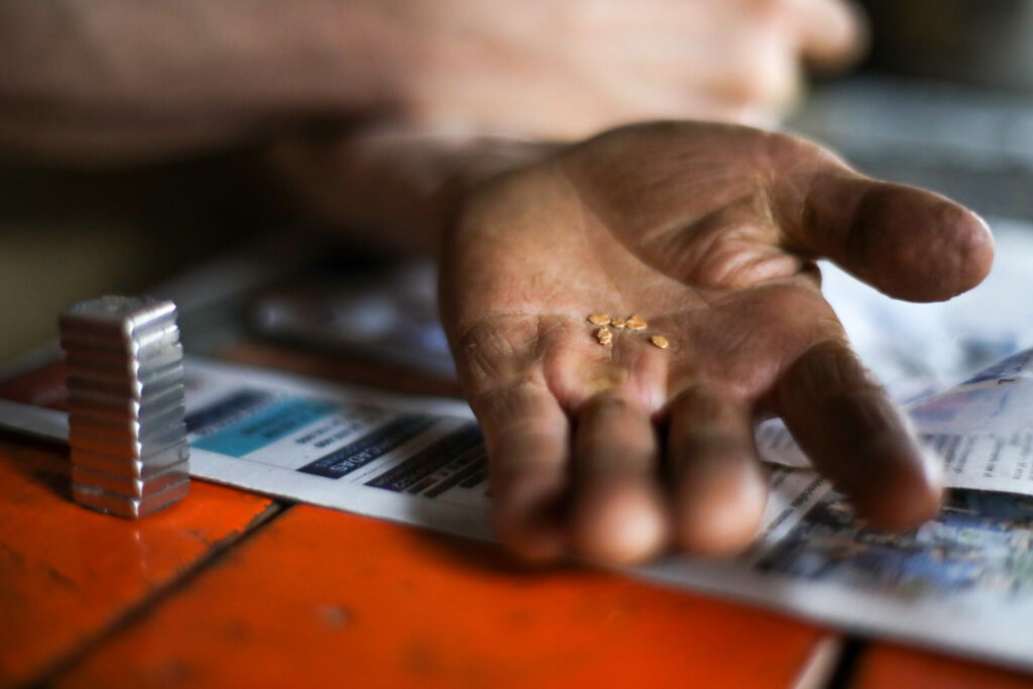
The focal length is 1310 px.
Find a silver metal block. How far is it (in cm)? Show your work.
Pixel: (126, 404)
Opposite edges: (118, 297), (134, 518)
Span in the image = √((134 − 118)² + (518 − 297)²) = 222 px
Physical span ≈ 5.3 cm
Distance = focal length × physical span ÷ span in the image = 1310 × 5.3 ÷ 222 = 31.3 cm
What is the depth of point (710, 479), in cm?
28.4
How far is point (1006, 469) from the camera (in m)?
0.33
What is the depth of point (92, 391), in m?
0.31
